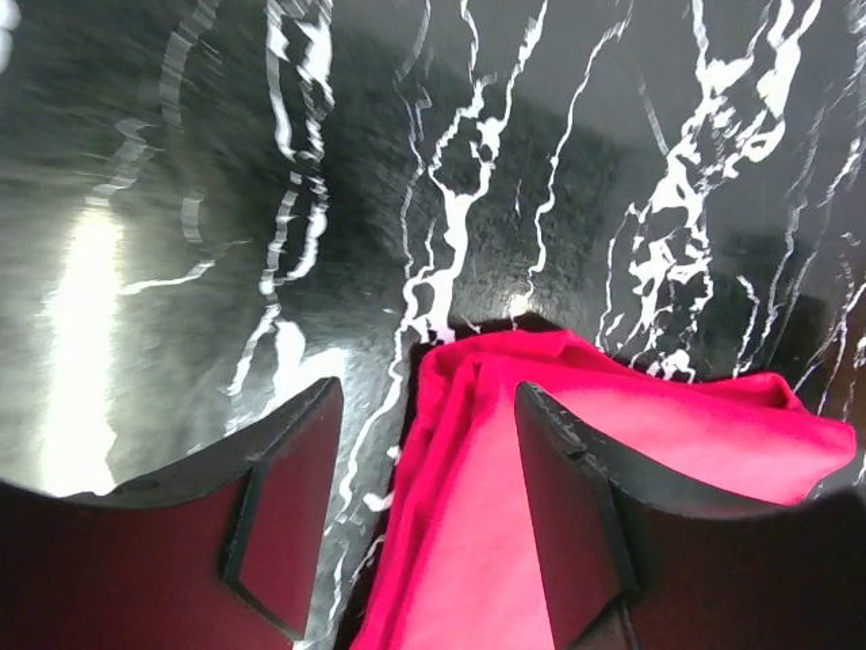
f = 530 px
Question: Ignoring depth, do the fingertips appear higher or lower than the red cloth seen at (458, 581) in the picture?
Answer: higher

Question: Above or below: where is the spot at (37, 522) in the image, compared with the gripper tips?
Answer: below

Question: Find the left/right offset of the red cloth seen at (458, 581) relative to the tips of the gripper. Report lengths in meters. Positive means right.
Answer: 0.011

